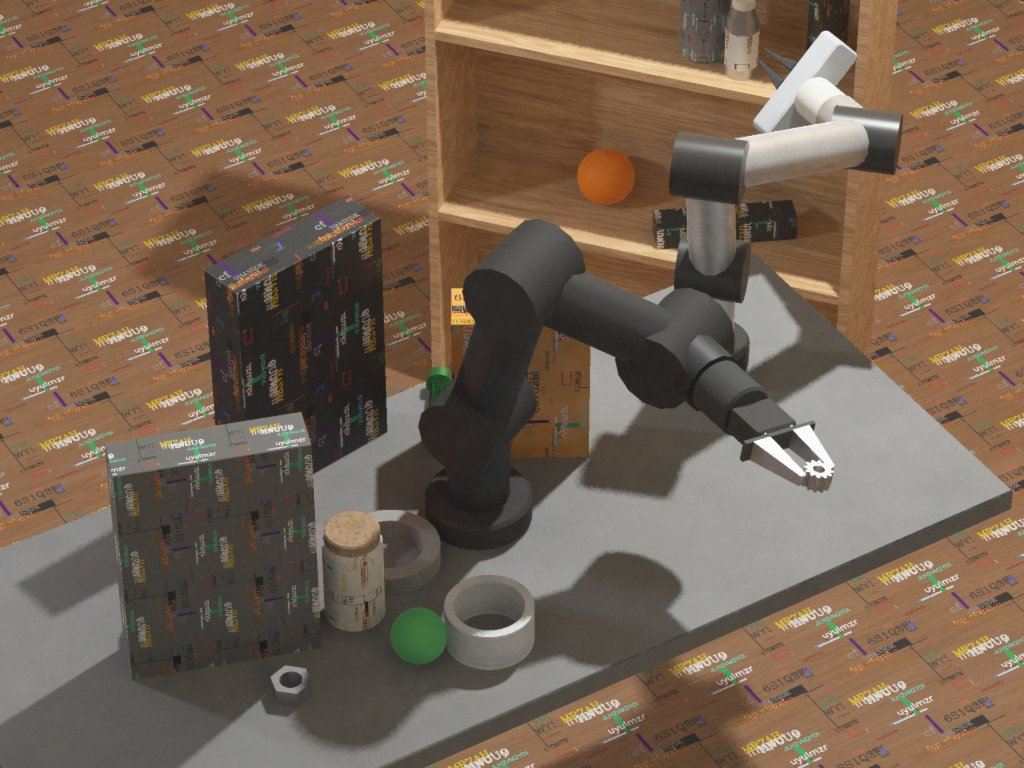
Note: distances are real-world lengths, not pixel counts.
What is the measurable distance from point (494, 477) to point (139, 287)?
5.264 feet

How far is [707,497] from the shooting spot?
13.263ft

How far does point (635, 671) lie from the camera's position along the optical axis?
386.6 centimetres

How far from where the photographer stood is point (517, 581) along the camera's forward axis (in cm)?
386.9

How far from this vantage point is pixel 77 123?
18.879 ft

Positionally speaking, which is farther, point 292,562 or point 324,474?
point 324,474

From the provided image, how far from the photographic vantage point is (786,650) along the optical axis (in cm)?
483.9

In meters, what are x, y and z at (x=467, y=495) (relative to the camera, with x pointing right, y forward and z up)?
(-0.048, 3.956, -0.121)

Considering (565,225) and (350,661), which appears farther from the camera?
(565,225)

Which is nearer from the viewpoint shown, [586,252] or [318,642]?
[318,642]

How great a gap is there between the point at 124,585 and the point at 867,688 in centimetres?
137.3

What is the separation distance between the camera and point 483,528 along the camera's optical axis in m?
3.955

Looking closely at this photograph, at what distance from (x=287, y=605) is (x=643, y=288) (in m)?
1.528

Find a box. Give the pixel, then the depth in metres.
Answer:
(215,544), 3.730 metres

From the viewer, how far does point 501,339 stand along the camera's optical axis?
3762mm

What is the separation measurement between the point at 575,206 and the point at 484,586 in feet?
4.204

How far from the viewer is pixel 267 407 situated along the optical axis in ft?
12.990

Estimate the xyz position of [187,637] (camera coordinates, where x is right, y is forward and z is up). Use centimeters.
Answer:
(-33.9, 380.3, -26.5)
